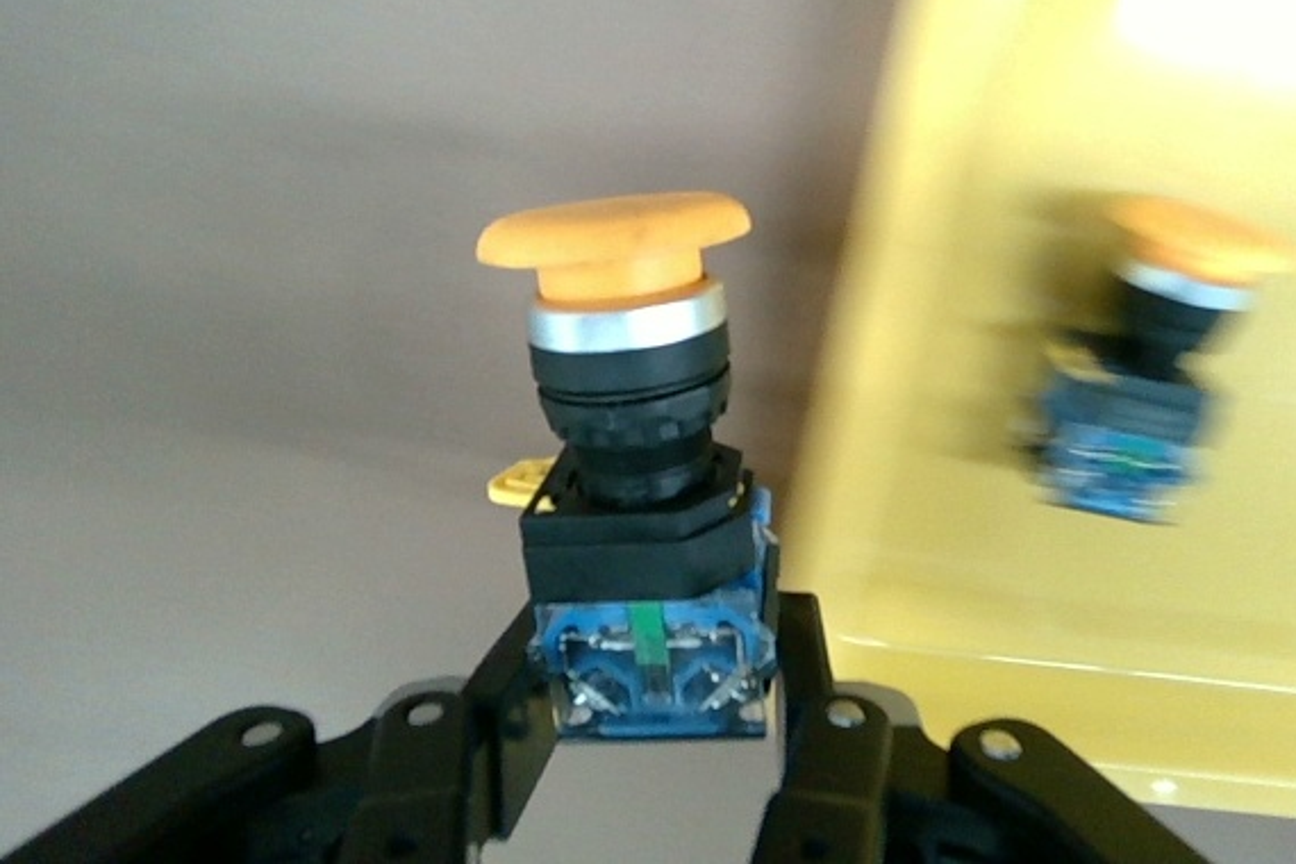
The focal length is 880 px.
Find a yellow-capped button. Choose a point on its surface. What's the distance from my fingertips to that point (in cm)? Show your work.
Where the fingertips would meet: at (675, 642), depth ≈ 16.4 cm
Yellow-capped button: at (603, 251), depth ≈ 11.7 cm
Ahead = object depth − fingertip depth = 11.7 − 16.4 = -4.7 cm
Right of the fingertips ≈ -0.6 cm
Down from the fingertips ≈ -6.9 cm
Distance = √(ahead² + right² + down²) = √((-4.7)² + (-0.6)² + (-6.9)²) = 8.4 cm
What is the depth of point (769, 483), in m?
0.250
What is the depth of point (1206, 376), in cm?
24.6
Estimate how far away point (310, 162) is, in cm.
21.7
